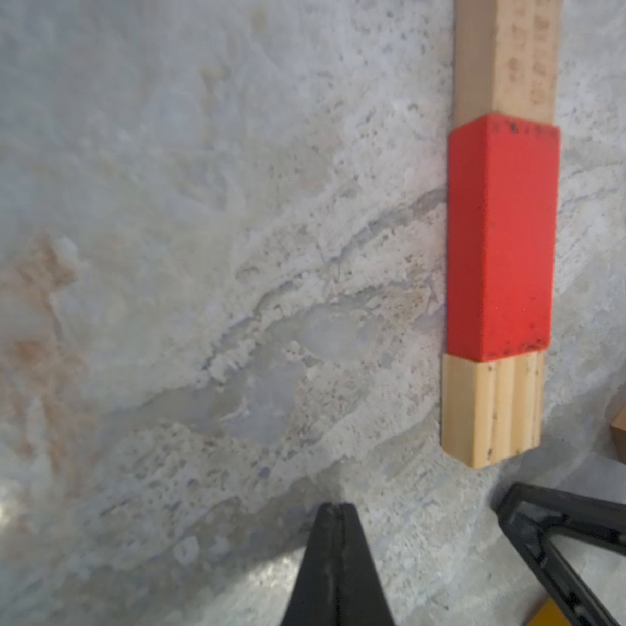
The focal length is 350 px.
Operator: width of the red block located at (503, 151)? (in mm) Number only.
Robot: 31
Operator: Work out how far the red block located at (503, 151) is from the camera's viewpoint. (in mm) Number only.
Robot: 88
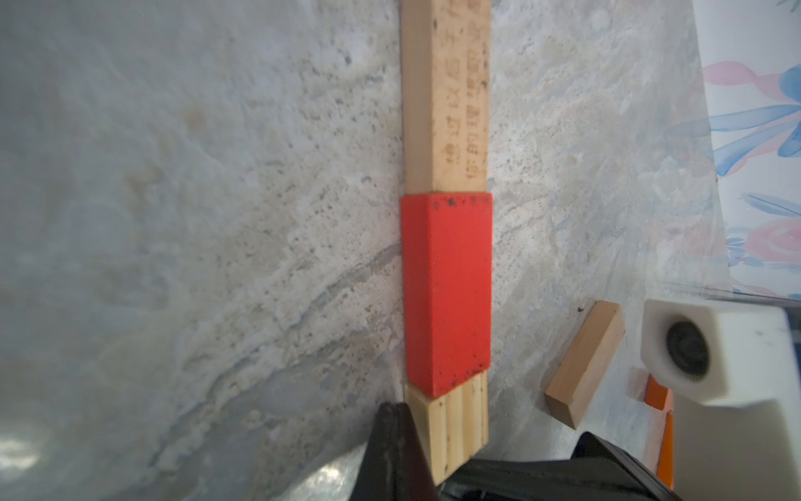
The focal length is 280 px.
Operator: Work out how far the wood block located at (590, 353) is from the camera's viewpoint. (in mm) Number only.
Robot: 161
